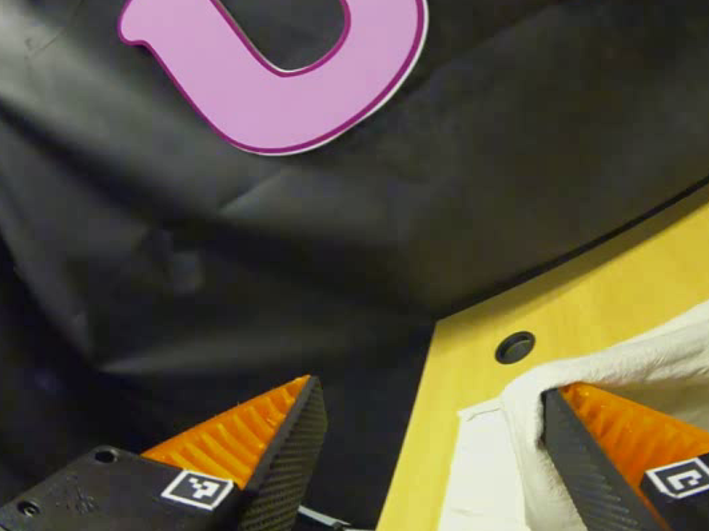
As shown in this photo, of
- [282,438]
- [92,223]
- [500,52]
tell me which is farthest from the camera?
[92,223]

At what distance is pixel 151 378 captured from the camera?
0.562 metres

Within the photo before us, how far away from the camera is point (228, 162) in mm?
399

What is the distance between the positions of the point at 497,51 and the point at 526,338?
1.116 ft

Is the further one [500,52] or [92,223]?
[92,223]

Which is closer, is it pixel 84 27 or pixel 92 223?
pixel 84 27

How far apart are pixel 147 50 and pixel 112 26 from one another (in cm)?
5.9

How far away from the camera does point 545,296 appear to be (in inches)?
18.42

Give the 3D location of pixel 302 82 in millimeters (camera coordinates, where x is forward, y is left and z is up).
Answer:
(345, 52, 181)

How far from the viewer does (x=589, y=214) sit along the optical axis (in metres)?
0.409

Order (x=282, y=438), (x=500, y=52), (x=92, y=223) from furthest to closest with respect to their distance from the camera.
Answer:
(x=92, y=223)
(x=500, y=52)
(x=282, y=438)

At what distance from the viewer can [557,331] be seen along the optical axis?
41.4 centimetres

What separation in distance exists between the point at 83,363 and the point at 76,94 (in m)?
0.427

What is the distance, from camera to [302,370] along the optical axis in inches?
22.11

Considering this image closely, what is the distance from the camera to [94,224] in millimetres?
448

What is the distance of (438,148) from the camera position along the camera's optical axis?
14.91 inches

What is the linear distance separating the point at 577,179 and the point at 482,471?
1.105 ft

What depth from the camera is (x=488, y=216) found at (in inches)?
16.60

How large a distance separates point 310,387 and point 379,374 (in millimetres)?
450

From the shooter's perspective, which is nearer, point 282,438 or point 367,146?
point 282,438

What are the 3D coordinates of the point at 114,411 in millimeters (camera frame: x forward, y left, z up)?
(558, 381, -272)

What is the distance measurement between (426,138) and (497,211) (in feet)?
0.384

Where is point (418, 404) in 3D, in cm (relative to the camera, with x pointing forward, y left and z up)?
(47.7, -6.8, -18.9)
